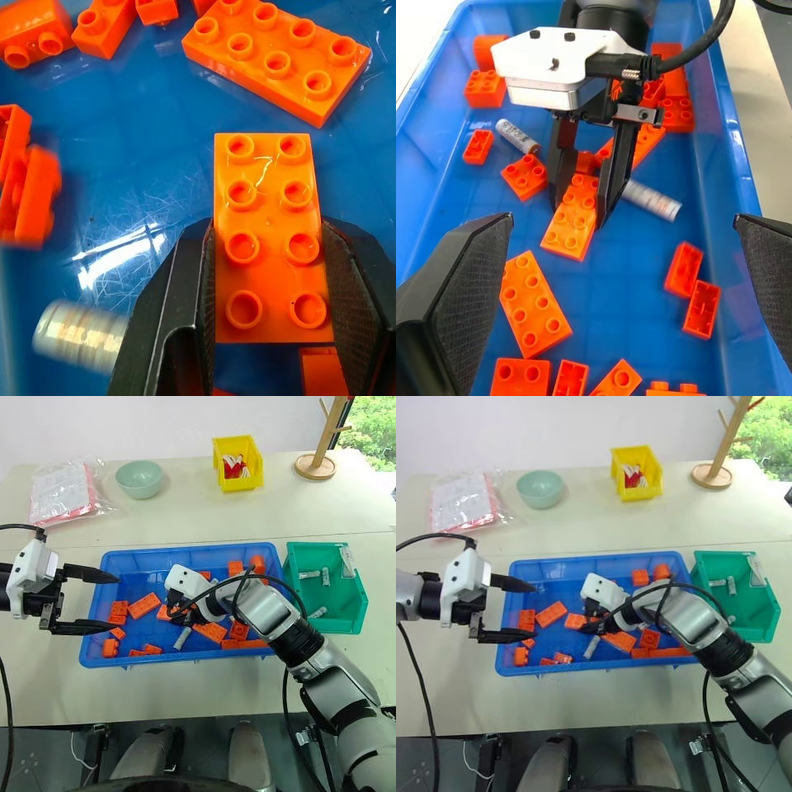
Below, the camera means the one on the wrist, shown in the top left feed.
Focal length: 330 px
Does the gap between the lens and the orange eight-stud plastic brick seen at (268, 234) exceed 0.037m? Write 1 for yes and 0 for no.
1

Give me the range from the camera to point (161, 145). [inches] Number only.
5

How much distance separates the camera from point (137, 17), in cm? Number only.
15

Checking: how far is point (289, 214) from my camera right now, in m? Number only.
0.09

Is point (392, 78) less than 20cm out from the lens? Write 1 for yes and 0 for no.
1

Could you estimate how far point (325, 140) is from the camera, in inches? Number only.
5

